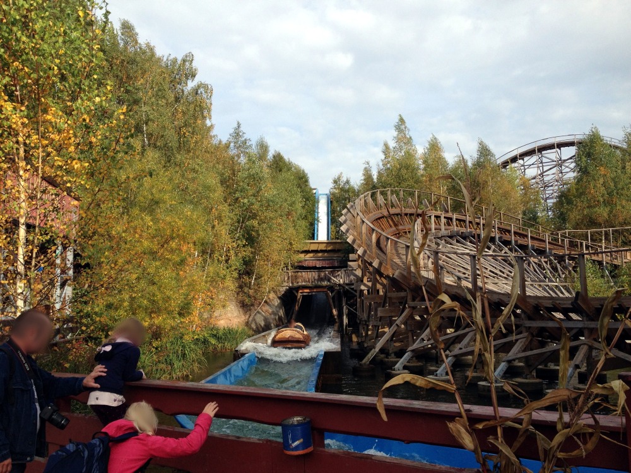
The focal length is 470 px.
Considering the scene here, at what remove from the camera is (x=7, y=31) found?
18.7ft

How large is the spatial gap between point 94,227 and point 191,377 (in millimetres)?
8025

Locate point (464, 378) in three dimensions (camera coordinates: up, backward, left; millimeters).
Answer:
(-3726, -12359, -3891)

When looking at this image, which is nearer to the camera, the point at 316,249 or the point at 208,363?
the point at 208,363

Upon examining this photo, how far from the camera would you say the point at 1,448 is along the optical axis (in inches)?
87.1

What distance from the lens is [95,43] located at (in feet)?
20.8

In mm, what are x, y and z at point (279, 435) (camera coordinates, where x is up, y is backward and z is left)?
(-3245, -7695, 581)

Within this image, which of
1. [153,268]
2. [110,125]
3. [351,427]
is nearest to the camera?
[351,427]

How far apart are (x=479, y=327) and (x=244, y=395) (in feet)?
4.40

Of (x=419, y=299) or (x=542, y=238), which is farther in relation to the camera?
(x=542, y=238)

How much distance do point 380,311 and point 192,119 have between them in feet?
53.5

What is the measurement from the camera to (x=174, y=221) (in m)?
13.3

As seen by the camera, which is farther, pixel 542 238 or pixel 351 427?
pixel 542 238

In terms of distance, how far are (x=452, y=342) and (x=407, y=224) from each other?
11740mm

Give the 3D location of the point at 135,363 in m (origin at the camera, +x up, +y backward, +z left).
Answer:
(-0.81, -3.01, 1.15)

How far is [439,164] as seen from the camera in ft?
123

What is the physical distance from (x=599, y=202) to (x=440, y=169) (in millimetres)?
12384

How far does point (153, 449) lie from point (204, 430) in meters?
0.25

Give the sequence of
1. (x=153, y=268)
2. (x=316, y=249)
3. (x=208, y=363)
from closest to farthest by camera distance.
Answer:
(x=153, y=268) < (x=208, y=363) < (x=316, y=249)

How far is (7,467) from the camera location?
7.25 ft

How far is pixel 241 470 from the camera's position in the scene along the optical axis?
248 cm

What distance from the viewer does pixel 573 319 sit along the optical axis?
931 cm

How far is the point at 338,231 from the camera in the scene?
45.6 metres
